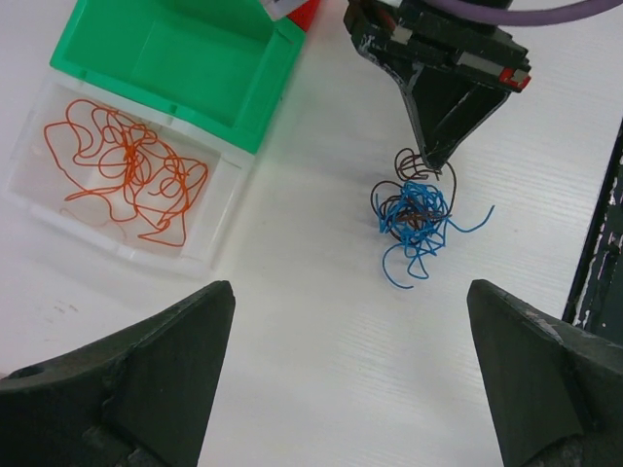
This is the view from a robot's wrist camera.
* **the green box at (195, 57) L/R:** left
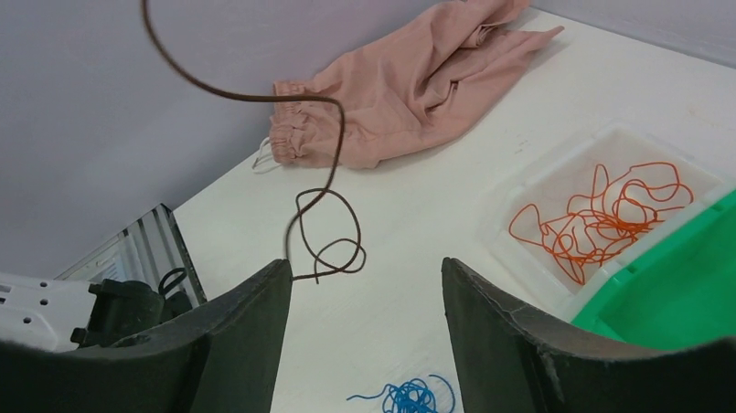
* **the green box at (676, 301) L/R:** right
